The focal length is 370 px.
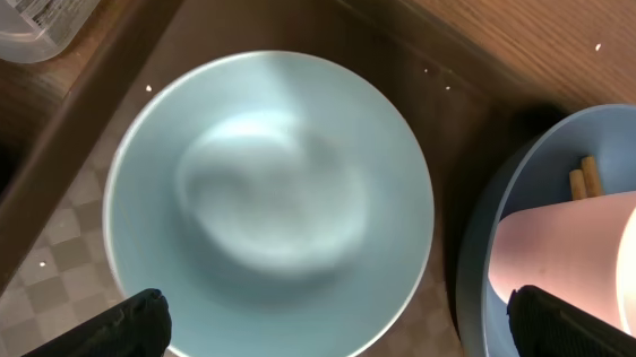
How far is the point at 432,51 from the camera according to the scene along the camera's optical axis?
21.2 centimetres

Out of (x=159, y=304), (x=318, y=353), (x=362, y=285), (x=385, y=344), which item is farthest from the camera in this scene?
(x=385, y=344)

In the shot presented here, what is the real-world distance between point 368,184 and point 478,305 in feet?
0.238

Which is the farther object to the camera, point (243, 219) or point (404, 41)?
point (404, 41)

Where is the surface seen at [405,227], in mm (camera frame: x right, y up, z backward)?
(38, -21, -158)

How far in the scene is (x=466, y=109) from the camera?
21.6cm

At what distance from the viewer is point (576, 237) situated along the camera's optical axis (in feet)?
0.483

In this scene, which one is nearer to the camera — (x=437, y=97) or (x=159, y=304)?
(x=159, y=304)

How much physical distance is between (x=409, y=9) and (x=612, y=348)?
0.641 ft

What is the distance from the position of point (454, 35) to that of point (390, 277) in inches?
6.08

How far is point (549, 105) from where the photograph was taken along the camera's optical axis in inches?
9.24

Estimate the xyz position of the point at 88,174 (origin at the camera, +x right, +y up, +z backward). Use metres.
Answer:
(-0.098, 0.002, -0.161)

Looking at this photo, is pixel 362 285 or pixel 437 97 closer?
pixel 362 285

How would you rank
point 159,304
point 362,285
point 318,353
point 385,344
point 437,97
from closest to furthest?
1. point 159,304
2. point 318,353
3. point 362,285
4. point 385,344
5. point 437,97

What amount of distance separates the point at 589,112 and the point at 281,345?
0.618ft

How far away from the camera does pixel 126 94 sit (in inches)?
6.57

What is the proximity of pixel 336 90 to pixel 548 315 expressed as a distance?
0.374ft

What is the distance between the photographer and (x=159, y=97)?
12.9cm

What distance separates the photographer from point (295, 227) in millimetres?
178

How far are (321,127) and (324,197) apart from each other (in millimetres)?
34

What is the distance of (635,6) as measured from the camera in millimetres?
272

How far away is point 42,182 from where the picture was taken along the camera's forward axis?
6.03 inches

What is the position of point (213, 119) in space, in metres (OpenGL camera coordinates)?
(-0.045, 0.026, -0.162)
